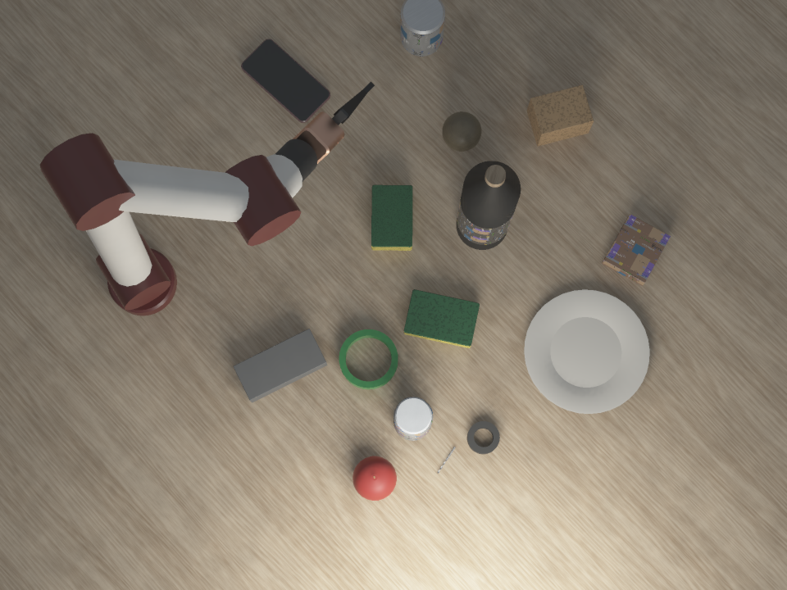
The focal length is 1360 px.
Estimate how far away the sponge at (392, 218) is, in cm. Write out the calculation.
Physical size: about 11.0 cm
Endpoints: (392, 185), (392, 250)
Apparent size = 250 - 185 = 65 px
Depth = focal length * physical size / apparent size = 1360 * 11.0 / 65 = 230.2 cm
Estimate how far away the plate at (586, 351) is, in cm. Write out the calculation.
Physical size: about 20.5 cm
Endpoints: (542, 307), (631, 396)
Apparent size = sqrt((631 - 542)^2 + (396 - 307)^2) = 126 px
Depth = focal length * physical size / apparent size = 1360 * 20.5 / 126 = 221.3 cm
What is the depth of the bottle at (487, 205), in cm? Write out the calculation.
Physical size: about 8.4 cm
Endpoints: (460, 196), (512, 214)
Apparent size = sqrt((512 - 460)^2 + (214 - 196)^2) = 55 px
Depth = focal length * physical size / apparent size = 1360 * 8.4 / 55 = 207.7 cm
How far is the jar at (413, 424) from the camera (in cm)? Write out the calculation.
Physical size: about 6.9 cm
Endpoints: (413, 397), (413, 440)
Apparent size = 440 - 397 = 43 px
Depth = focal length * physical size / apparent size = 1360 * 6.9 / 43 = 218.2 cm
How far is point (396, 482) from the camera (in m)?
2.183
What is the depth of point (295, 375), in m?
2.210
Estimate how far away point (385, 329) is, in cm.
226.1
